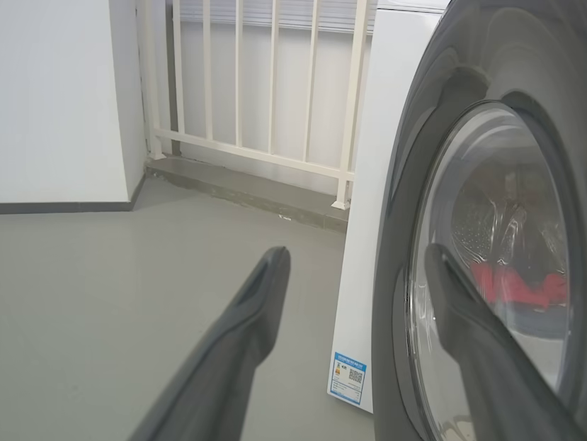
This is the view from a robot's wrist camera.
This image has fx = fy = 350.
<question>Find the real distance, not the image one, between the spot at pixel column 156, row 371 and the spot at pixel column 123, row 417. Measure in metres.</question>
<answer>0.108</answer>
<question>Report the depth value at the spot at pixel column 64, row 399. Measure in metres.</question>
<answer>0.731</answer>
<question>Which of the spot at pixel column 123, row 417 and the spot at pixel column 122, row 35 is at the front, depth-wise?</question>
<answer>spot at pixel column 123, row 417</answer>
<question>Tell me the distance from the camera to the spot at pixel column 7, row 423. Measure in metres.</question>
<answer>0.681</answer>
